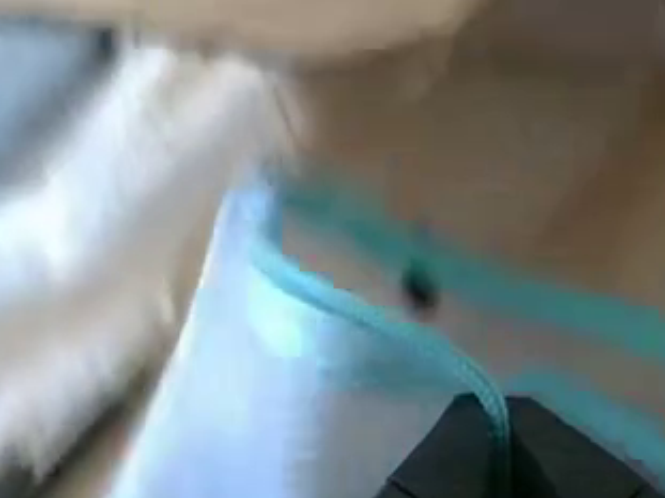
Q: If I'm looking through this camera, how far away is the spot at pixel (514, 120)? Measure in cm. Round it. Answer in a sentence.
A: The spot at pixel (514, 120) has a depth from the camera of 33 centimeters.
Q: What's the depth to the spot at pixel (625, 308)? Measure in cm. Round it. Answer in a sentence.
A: The camera sees the spot at pixel (625, 308) at a depth of 26 centimeters.
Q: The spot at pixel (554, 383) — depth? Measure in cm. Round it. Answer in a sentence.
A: The spot at pixel (554, 383) appears at a camera distance of 25 centimeters.
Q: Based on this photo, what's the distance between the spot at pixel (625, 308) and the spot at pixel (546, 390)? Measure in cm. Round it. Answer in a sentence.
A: The 3D distance between the spot at pixel (625, 308) and the spot at pixel (546, 390) comes to 4 centimeters.
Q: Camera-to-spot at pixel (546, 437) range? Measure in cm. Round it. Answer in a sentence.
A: The camera sees the spot at pixel (546, 437) at a depth of 8 centimeters.
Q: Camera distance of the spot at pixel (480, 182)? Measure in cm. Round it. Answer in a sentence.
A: Relative to the camera, the spot at pixel (480, 182) sits at a depth of 32 centimeters.
